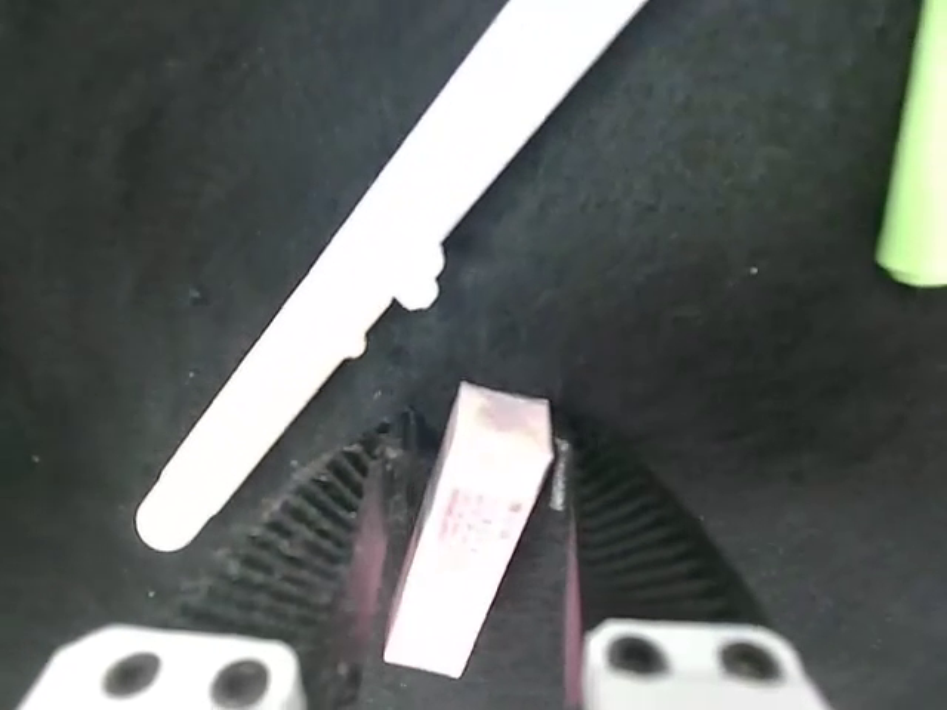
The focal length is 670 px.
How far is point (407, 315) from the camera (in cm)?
11.1
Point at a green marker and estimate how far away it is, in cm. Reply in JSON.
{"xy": [913, 178], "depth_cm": 8.9}
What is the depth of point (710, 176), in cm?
9.6
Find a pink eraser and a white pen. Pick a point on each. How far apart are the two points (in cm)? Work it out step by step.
Pink eraser: pixel (475, 540), depth ≈ 11.7 cm
White pen: pixel (386, 281), depth ≈ 10.4 cm
Gap in the image plane ≈ 4.6 cm
Depth gap = 11.7 − 10.4 = 1.3 cm
Total distance = √(gap in the image plane² + depth gap²) = √(4.6² + 1.3²) = 4.8 cm
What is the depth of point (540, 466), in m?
0.108
